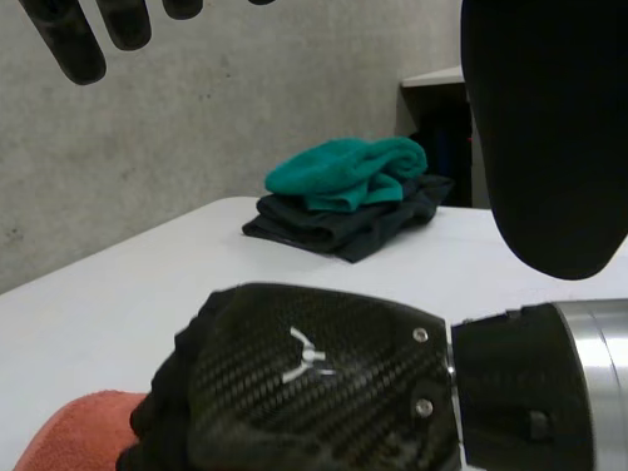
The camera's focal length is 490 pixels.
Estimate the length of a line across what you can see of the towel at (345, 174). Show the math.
Real size ≈ 23.1 cm
Edges: (265, 178), (422, 172)
Apparent size = √((422 - 265)² + (178 - 172)²) = 157 px
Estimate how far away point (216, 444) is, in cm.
15.0
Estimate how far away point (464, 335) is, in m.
0.173
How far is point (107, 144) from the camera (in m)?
0.794
